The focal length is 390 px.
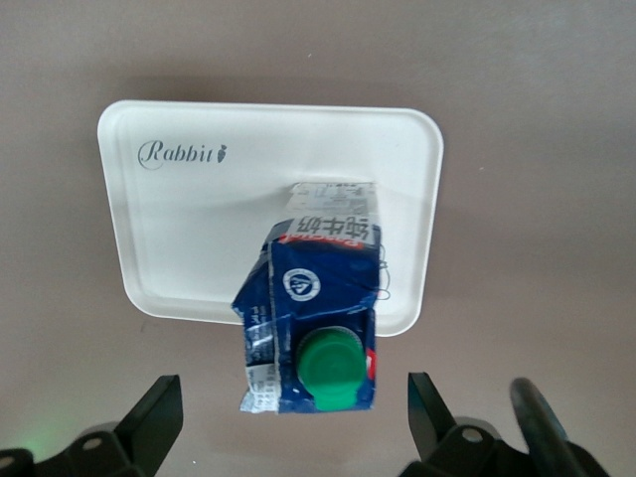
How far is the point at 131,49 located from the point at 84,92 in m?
0.062

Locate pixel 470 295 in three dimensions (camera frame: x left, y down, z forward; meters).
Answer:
(-0.148, 0.055, 0.378)

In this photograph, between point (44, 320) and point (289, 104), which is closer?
point (289, 104)

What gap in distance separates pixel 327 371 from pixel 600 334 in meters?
0.345

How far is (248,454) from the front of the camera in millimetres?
488

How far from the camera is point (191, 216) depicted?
373mm

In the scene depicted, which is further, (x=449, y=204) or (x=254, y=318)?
(x=449, y=204)

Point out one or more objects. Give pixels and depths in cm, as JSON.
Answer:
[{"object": "green cap", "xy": [333, 372], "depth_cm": 17.0}, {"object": "carton", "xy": [318, 318], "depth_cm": 17.3}]

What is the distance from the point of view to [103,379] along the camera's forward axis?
468 millimetres

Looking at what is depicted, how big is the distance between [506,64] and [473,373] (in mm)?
302

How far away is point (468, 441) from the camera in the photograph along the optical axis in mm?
101

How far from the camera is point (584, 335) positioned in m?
0.379

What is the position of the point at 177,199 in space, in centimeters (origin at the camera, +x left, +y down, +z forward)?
(13.7, -3.9, 36.8)

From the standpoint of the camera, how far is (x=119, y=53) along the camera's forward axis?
0.330 m

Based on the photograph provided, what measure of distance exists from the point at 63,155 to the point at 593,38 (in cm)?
46.9

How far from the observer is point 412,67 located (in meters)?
0.310

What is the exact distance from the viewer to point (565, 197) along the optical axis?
0.334m

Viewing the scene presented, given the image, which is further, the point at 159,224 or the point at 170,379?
the point at 159,224
